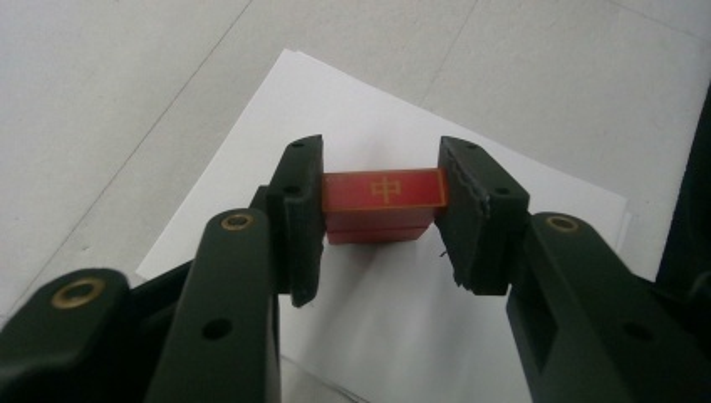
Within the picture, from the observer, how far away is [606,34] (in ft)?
0.54

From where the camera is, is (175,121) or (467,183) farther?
(175,121)

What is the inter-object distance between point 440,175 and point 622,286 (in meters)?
0.05

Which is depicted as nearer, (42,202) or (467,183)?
(467,183)

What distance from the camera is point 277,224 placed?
0.08m

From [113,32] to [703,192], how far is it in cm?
25.7

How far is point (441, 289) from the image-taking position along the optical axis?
0.421 feet

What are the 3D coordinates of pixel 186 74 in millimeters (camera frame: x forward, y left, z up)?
(155, 72, 54)

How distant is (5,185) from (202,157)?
76 mm

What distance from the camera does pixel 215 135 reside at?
147mm

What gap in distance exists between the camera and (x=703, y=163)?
5.79 inches

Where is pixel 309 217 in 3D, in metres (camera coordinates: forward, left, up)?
(0.083, 0.011, -0.004)

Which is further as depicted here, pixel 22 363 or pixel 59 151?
pixel 59 151

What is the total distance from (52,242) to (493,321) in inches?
6.40

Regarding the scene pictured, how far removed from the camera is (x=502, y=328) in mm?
124

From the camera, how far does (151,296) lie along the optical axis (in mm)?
71

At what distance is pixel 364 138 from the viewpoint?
0.14m

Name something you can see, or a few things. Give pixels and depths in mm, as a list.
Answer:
- small red block [383, 200]: 101 mm
